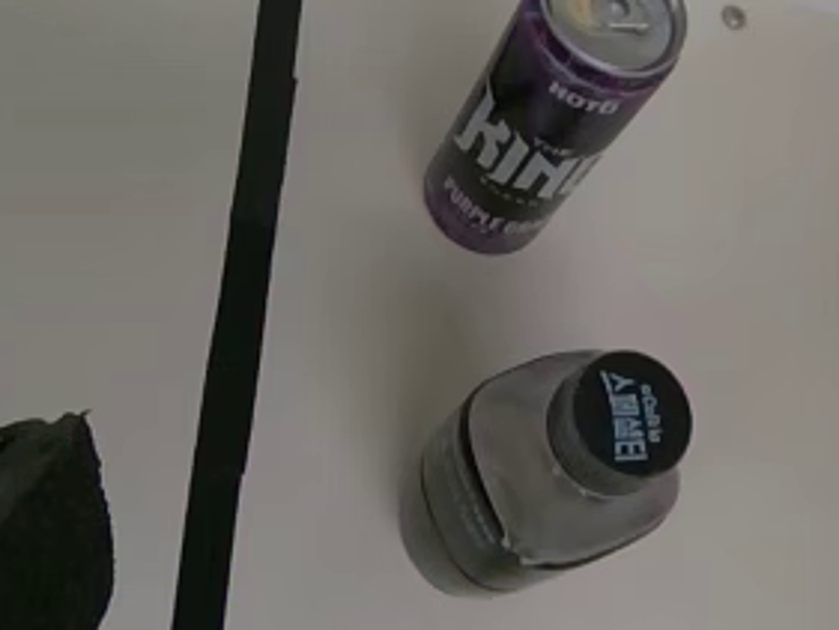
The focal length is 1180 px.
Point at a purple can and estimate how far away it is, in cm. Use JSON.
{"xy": [598, 28], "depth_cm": 39.5}
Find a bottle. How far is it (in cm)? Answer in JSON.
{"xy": [550, 473], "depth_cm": 34.9}
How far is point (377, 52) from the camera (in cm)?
53.3
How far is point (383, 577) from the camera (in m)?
0.463
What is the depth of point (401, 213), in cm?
51.3
